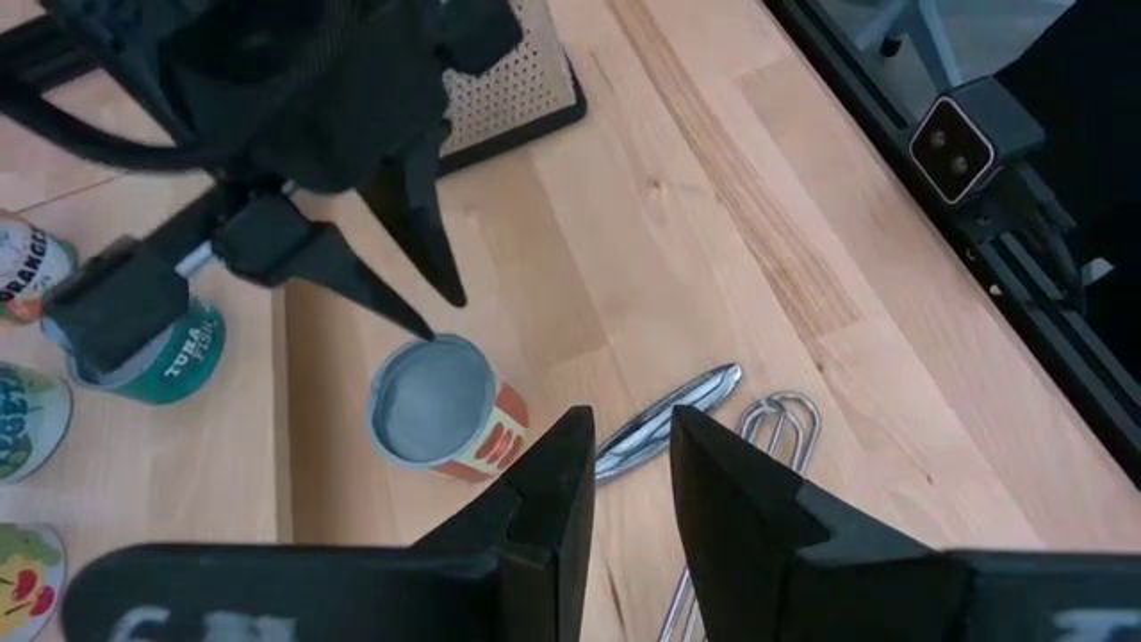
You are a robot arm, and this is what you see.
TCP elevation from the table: 19.1 centimeters
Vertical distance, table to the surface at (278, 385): 4.2 centimeters
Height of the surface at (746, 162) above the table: 0.0 centimeters
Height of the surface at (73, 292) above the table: 19.0 centimeters
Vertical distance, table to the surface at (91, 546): 4.4 centimeters
